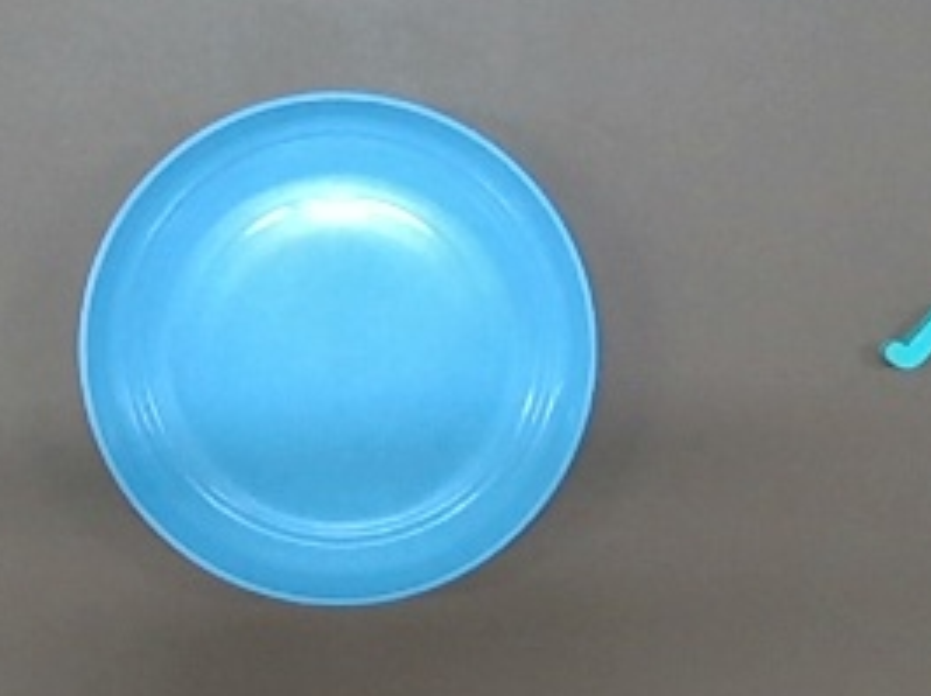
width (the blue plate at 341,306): 19.6cm
